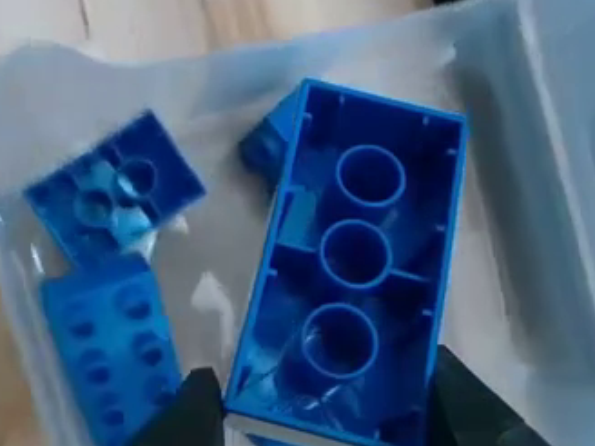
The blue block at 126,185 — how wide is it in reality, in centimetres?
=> Maybe 3.0 cm.
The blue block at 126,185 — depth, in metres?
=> Looks like 0.182 m.
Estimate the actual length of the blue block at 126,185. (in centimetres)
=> Approximately 4.7 cm.
